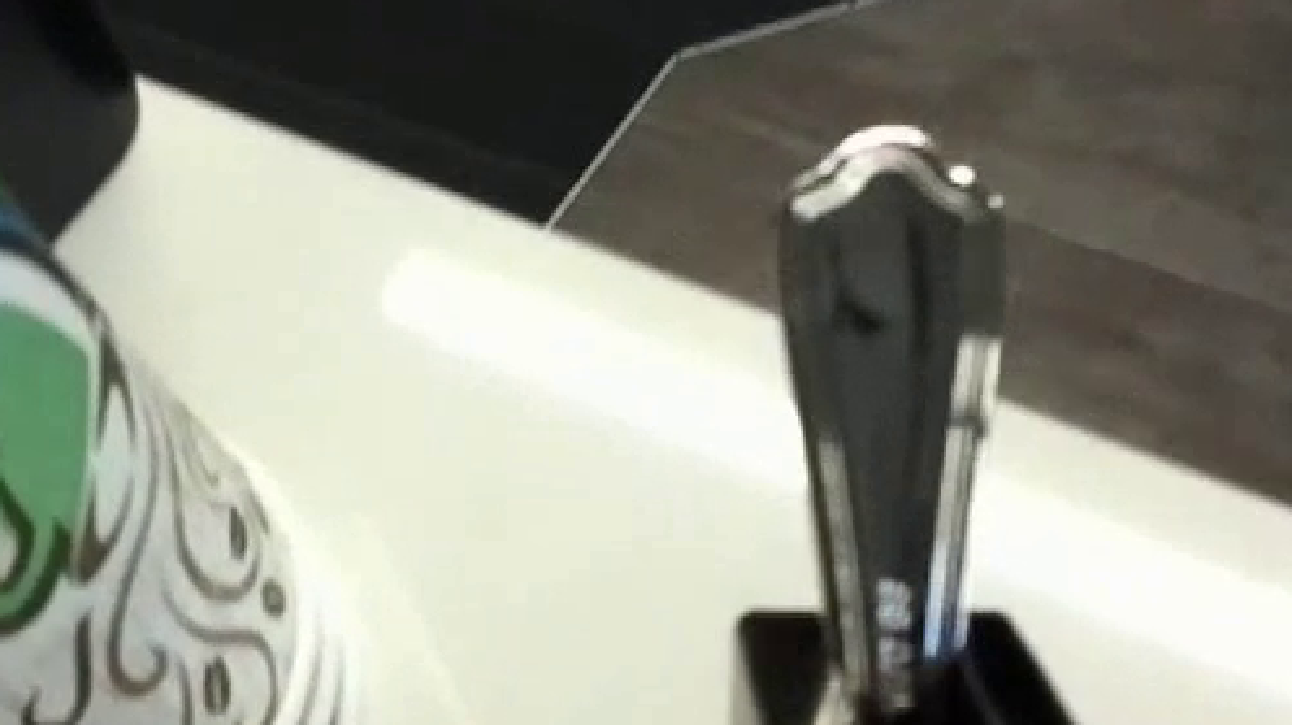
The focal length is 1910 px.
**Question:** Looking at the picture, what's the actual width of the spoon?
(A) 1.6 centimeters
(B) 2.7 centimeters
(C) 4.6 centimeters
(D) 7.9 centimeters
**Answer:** A

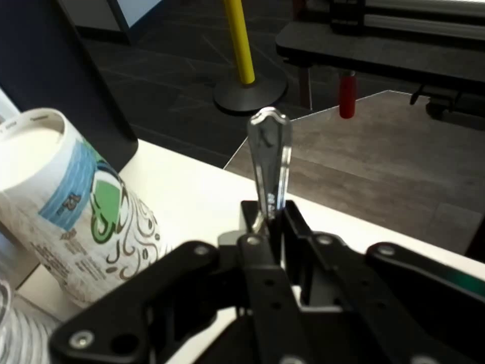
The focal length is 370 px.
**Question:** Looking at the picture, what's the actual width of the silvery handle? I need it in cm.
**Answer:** 1.6 centimeters

